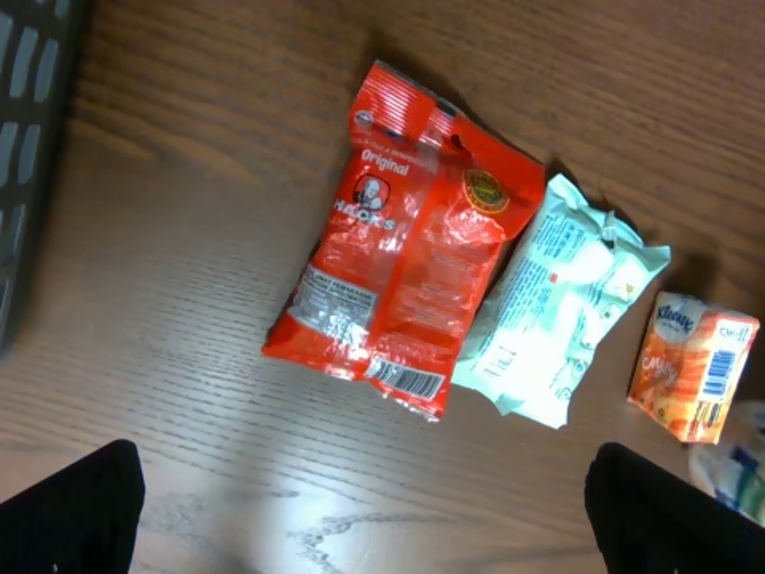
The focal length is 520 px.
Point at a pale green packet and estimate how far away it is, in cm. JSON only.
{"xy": [558, 303], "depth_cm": 28.6}
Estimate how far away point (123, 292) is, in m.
0.294
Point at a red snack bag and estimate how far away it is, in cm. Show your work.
Pixel: (404, 239)
Endpoints: (358, 380), (462, 112)
Apparent size = √((462 − 358)² + (380 − 112)²) = 287 px
Real size ≈ 15.2 cm
Distance from the camera = focal length × real size ÷ apparent size = 520 × 15.2 ÷ 287 = 27.5 cm
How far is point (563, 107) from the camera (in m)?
0.288
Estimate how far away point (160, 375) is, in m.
0.306
